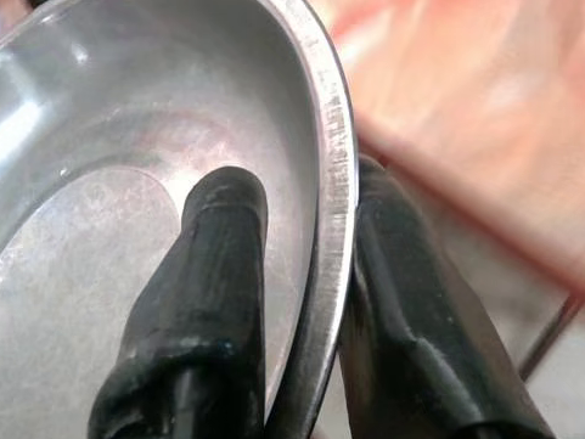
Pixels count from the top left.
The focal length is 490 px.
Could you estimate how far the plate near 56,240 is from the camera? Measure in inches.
about 6.3 inches
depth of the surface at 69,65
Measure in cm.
about 17.0 centimeters
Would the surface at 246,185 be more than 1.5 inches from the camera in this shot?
yes
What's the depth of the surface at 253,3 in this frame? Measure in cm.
about 11.4 centimeters
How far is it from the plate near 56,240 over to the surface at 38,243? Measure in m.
about 0.010 meters
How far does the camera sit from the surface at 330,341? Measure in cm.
about 6.4 centimeters
